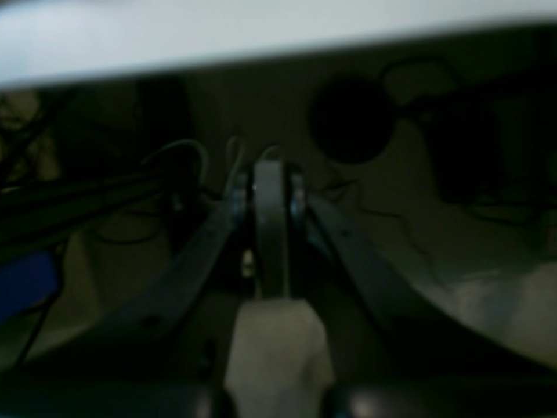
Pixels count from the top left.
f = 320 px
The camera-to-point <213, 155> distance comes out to 62.4 centimeters.
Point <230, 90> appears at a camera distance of 60.2 centimeters.
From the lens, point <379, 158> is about 62.5 centimeters away.
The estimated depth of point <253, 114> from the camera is 61.1 centimeters.
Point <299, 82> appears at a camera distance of 60.1 centimeters.
